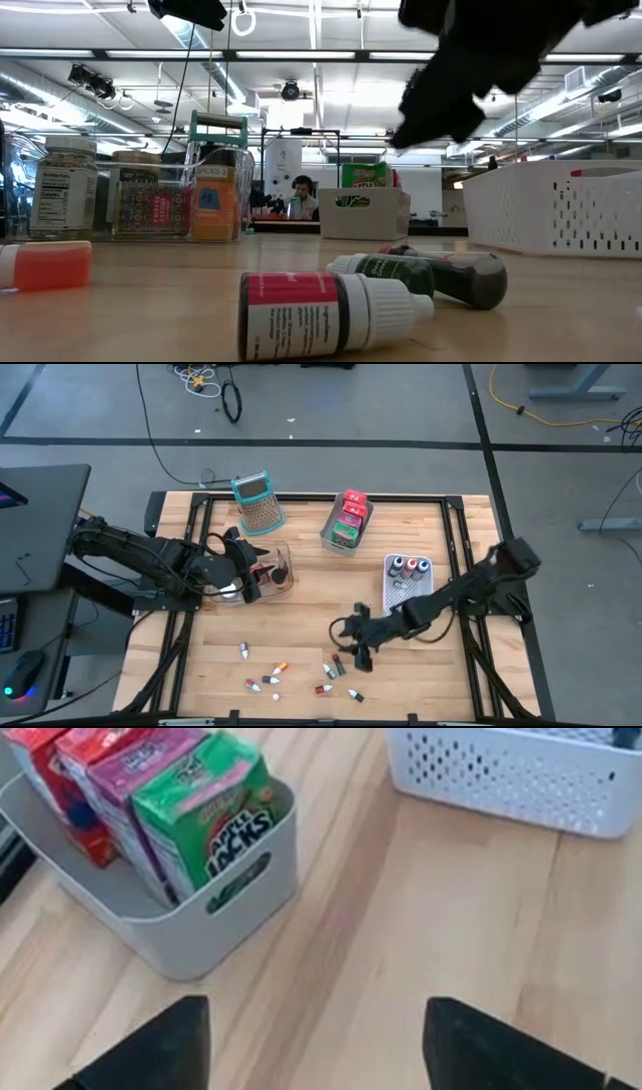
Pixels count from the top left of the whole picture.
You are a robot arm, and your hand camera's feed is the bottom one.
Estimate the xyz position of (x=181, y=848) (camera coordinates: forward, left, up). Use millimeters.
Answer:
(379, 82, 35)

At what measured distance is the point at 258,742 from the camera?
0.598 metres

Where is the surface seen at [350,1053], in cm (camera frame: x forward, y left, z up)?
(40.4, -1.7, -8.9)

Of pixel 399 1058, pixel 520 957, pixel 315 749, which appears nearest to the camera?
pixel 399 1058

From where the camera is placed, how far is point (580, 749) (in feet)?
1.391

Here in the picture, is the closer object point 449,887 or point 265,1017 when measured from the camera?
point 265,1017

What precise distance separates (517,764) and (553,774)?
0.079 ft

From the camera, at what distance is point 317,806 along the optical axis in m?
0.539

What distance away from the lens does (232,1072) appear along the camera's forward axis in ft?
1.320

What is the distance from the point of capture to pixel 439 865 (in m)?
0.488

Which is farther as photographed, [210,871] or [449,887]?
[449,887]

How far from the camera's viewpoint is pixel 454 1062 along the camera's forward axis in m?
0.095

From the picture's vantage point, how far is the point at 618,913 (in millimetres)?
449

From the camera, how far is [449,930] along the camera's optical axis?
1.487ft

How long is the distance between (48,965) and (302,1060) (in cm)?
20.5

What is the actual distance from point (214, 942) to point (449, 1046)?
350 millimetres

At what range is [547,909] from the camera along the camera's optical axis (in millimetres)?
457

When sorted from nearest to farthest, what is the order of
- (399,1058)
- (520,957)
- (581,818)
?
(399,1058) < (520,957) < (581,818)

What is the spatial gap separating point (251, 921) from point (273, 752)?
19.9cm

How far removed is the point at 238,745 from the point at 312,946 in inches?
5.68

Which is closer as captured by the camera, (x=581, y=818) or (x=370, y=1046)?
(x=370, y=1046)

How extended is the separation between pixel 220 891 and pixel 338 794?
0.182 meters

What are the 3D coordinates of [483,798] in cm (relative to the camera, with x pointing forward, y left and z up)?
(49.6, -11.9, 8.1)
